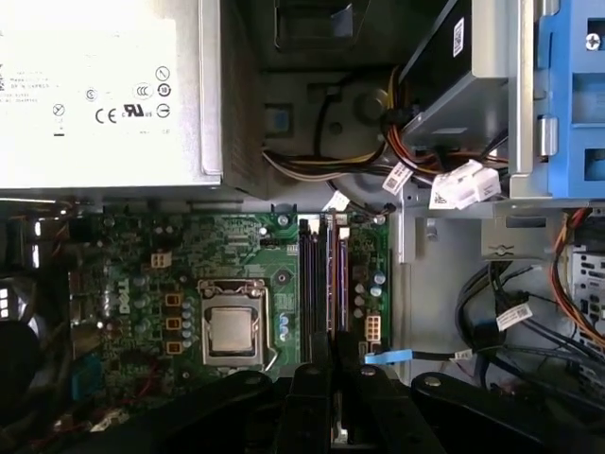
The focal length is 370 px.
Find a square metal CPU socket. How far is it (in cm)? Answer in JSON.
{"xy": [233, 314], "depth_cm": 27.9}
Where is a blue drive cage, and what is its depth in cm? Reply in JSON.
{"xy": [570, 75], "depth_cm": 12.3}
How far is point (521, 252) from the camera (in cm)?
23.7
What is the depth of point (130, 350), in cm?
28.6
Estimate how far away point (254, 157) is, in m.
0.23
